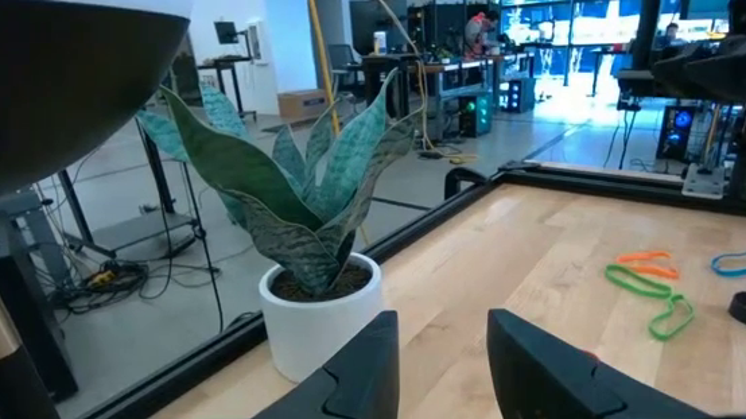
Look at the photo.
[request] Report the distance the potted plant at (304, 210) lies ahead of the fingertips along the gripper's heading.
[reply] approximately 18.3 centimetres
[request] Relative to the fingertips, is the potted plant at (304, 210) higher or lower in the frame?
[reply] higher
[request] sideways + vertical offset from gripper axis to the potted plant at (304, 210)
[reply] left 7.3 centimetres / down 2.1 centimetres
